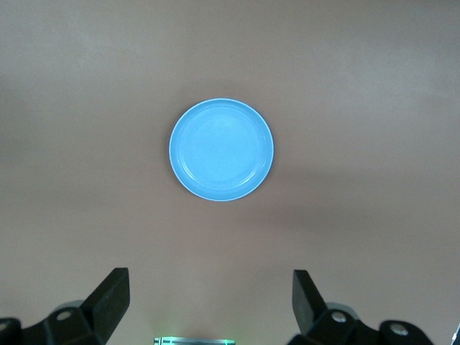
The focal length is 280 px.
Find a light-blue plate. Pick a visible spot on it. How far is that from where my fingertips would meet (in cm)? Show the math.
Where the fingertips would meet: at (213, 274), depth ~ 16.4 cm
Light-blue plate: at (221, 144), depth ~ 54.1 cm
Forward = object depth - fingertip depth = 54.1 - 16.4 = 37.7 cm
Right of the fingertips ~ -1.0 cm
Down from the fingertips ~ -11.7 cm
Distance = sqrt(forward**2 + right**2 + down**2) = sqrt(37.7**2 + (-1.0)**2 + (-11.7)**2) = 39.5 cm
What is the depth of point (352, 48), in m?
0.518
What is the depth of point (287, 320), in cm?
66.0
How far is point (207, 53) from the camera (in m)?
0.504
